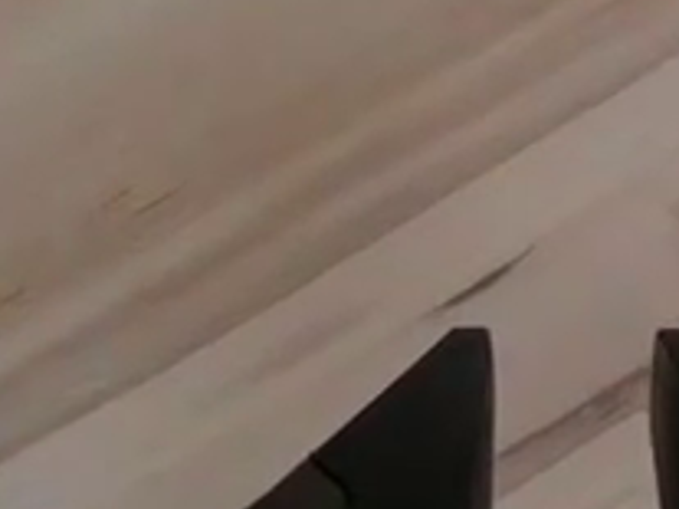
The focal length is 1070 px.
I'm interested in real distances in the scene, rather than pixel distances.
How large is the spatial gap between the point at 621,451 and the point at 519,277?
0.166 ft

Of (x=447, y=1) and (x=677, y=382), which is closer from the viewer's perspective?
(x=677, y=382)

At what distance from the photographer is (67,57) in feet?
0.81

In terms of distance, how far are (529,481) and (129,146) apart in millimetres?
123

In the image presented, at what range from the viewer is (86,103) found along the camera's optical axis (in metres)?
0.25

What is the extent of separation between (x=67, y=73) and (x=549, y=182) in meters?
0.11

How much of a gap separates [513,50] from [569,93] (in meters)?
0.02

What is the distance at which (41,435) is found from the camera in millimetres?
251

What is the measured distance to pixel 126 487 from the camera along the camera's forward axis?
0.829 feet

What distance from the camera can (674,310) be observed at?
0.26 metres

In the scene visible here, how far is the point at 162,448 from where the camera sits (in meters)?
0.25

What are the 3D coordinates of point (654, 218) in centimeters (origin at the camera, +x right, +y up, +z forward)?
(7.8, 0.9, 25.3)

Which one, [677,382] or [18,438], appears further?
[18,438]

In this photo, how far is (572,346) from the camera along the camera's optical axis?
0.836 feet

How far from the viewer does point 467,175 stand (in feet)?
0.82

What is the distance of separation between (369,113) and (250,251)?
0.137 ft

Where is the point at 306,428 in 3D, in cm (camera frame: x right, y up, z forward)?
(-0.7, -4.0, 25.4)

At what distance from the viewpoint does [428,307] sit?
253 millimetres

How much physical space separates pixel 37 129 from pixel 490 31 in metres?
0.10

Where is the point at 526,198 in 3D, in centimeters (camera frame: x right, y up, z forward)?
(4.5, 1.3, 25.2)

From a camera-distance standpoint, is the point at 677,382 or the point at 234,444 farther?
the point at 234,444
